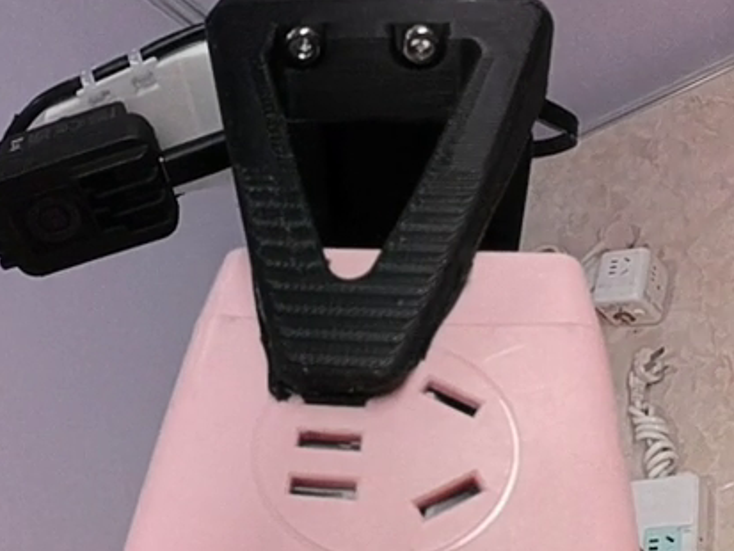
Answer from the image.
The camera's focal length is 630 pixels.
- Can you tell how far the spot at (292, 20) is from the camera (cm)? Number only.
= 10.9
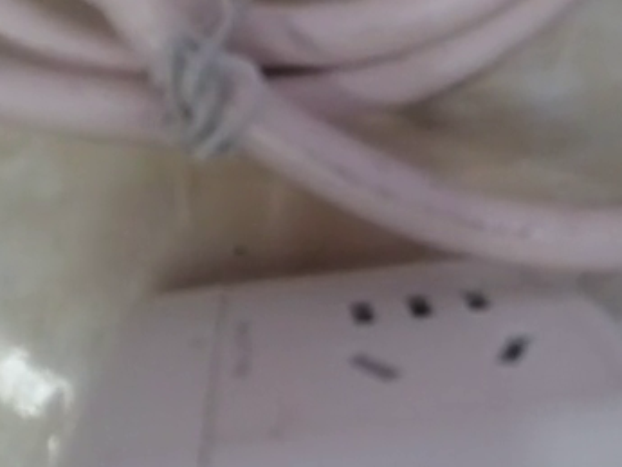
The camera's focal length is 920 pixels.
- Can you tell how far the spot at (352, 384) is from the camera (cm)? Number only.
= 8.3
